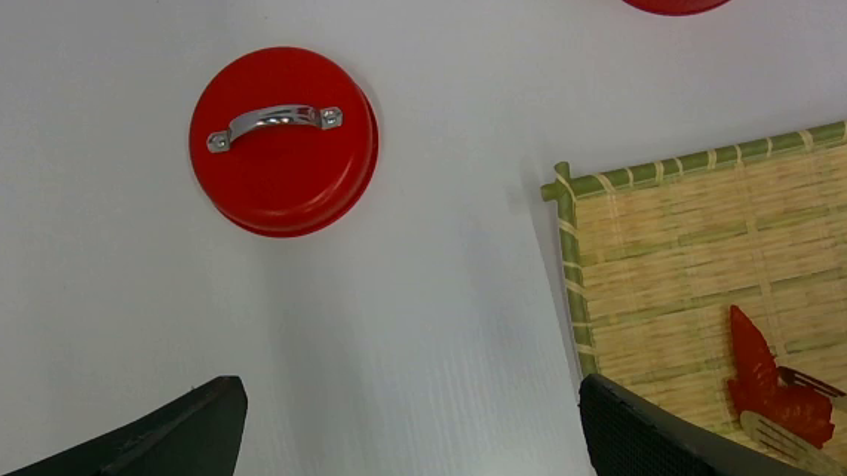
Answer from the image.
How wide is the round red lid located at (282,135), for grasping purposes, in meters? Digits only.
0.107

